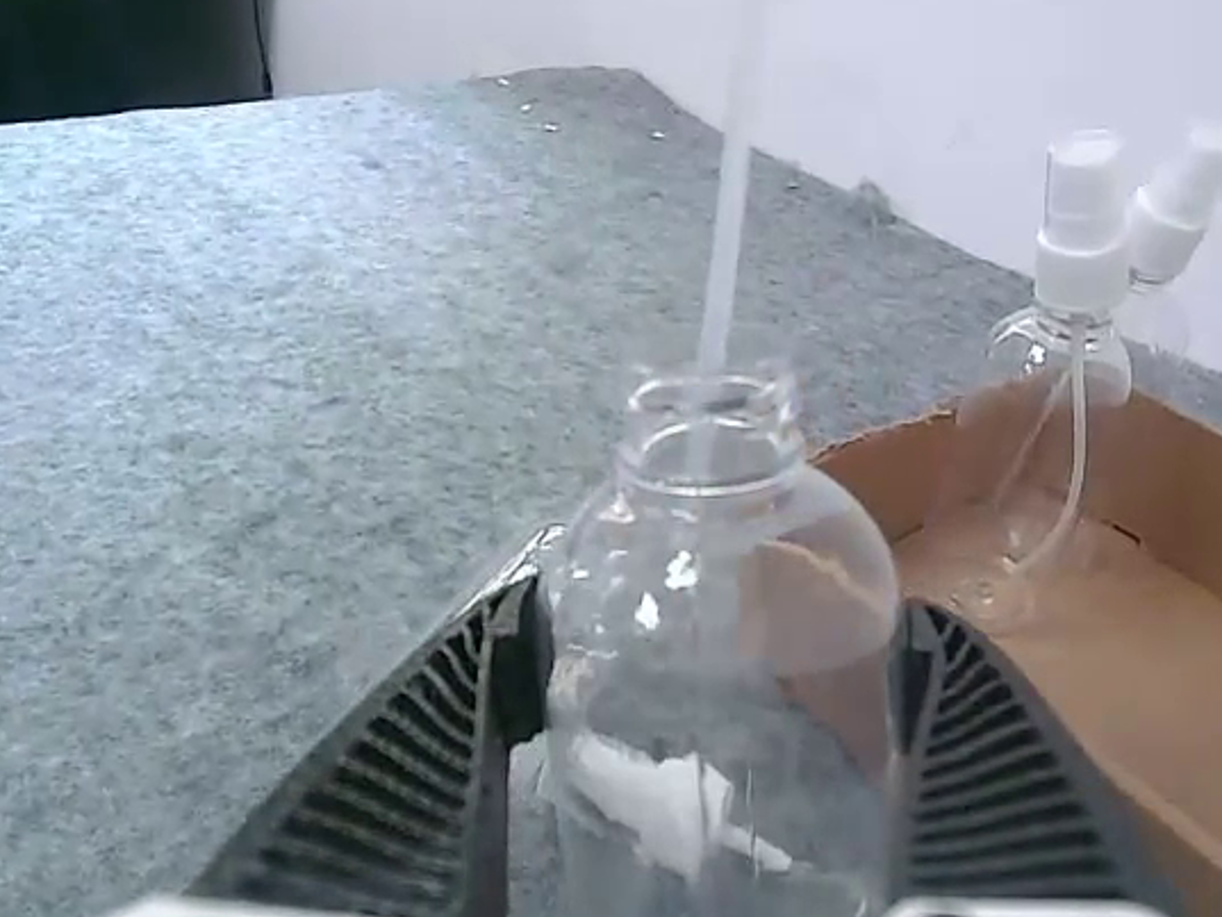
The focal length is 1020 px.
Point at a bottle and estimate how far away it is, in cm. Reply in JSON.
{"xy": [724, 604], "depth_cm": 11.2}
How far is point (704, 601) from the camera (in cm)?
11.2
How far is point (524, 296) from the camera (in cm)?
45.4
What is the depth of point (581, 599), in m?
0.116
